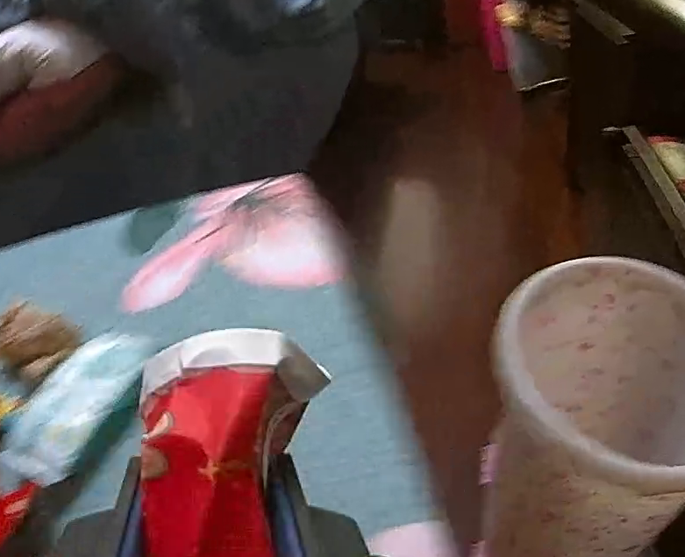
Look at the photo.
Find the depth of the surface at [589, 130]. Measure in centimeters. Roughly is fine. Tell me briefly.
It's about 109 cm away.
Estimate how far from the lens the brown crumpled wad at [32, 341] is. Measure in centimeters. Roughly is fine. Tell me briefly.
26 cm.
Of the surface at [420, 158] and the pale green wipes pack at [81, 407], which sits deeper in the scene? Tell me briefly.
The surface at [420, 158], by depth.
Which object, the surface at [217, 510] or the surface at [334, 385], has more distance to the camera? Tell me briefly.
Probably the surface at [334, 385].
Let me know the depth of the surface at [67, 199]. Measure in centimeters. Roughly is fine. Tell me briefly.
61 cm or so.
